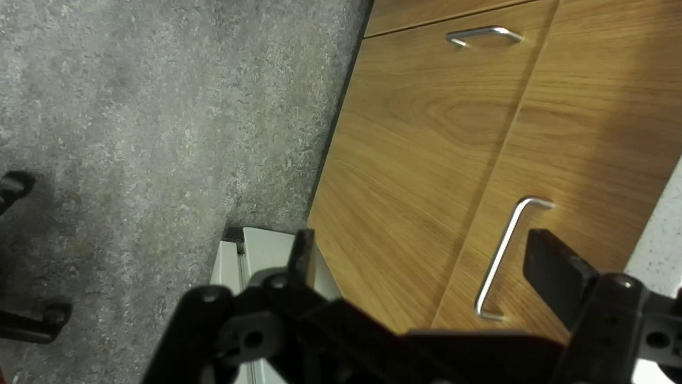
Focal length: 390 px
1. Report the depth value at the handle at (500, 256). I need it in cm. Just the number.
31.5
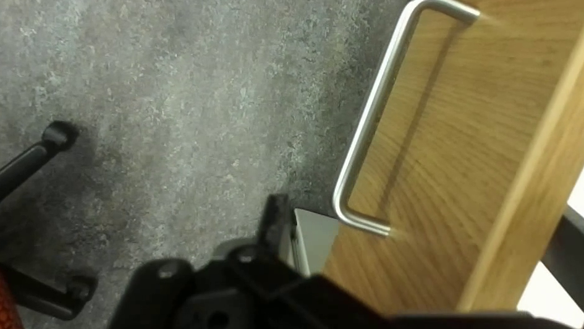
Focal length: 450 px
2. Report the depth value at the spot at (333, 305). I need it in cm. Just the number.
9.0
